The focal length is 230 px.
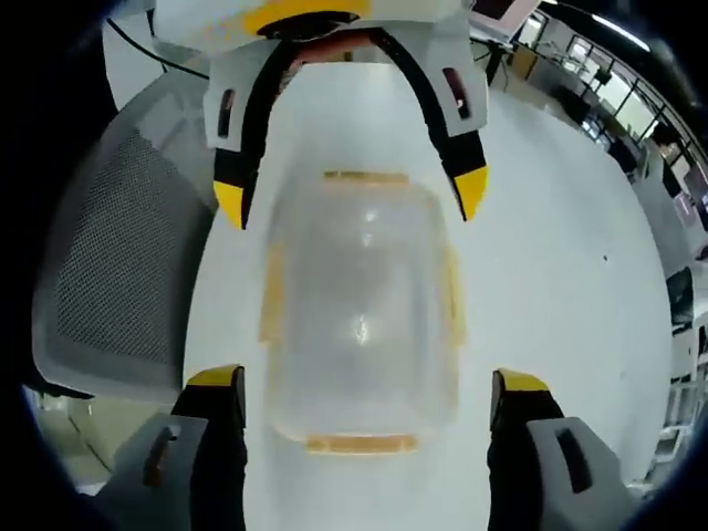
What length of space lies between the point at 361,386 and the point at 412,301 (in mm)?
86

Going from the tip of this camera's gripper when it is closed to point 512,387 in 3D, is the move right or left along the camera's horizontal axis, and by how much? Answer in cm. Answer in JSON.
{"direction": "right", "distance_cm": 5.5}

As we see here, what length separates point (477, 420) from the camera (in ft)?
0.540

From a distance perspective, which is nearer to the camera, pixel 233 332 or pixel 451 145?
pixel 451 145

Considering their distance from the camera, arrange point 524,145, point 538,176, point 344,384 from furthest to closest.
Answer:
point 524,145
point 538,176
point 344,384

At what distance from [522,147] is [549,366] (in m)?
0.367

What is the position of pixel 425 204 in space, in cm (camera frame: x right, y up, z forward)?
(6.9, 7.1, 24.3)

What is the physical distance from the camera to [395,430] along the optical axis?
0.163 meters

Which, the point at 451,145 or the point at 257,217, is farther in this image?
the point at 257,217

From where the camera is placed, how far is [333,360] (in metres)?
0.184

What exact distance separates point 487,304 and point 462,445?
140mm

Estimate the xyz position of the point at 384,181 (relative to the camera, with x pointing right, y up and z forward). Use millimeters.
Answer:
(25, 99, 251)

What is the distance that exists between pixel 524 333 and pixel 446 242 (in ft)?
0.427

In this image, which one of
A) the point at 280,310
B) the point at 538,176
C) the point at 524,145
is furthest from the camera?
the point at 524,145

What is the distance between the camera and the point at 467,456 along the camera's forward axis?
0.151 metres

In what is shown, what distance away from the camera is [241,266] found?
210 mm

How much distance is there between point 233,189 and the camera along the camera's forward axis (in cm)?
11.5

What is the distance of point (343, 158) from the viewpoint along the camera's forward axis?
0.864 feet

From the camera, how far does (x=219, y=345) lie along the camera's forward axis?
181 mm

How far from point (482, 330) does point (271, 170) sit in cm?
29.3

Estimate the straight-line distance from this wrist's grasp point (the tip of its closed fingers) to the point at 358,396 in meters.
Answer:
0.069

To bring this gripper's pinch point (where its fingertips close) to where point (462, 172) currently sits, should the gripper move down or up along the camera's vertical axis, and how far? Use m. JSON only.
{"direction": "up", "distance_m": 0.105}

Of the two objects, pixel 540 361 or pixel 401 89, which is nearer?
pixel 540 361

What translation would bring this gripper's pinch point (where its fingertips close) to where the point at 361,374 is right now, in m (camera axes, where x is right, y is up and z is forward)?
(-0.012, -0.032, 0.053)

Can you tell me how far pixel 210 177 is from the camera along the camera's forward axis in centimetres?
25.6

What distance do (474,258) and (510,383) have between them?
162 millimetres

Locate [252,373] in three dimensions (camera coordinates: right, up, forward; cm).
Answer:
(-9.5, -9.1, 17.5)
